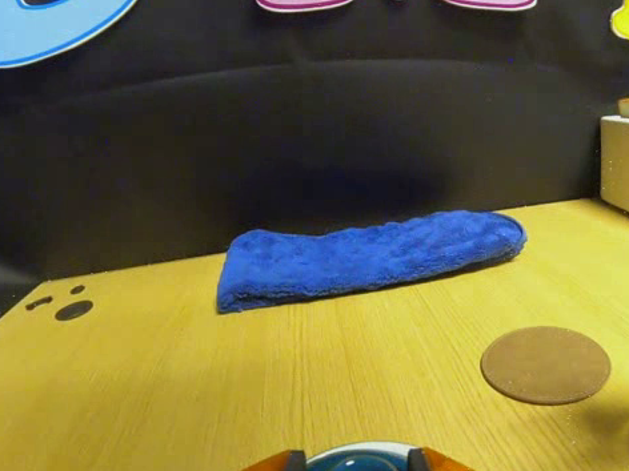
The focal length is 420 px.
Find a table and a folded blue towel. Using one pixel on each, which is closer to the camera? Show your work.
Table: pixel (132, 399), depth ≈ 29.3 cm
Folded blue towel: pixel (365, 256), depth ≈ 49.3 cm
Compare the depths: 29.3 < 49.3
Closer to the camera: table
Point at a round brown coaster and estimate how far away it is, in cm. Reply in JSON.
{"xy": [545, 365], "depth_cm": 26.9}
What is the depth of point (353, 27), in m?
0.440
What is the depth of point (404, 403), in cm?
26.5
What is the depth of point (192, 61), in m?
0.426
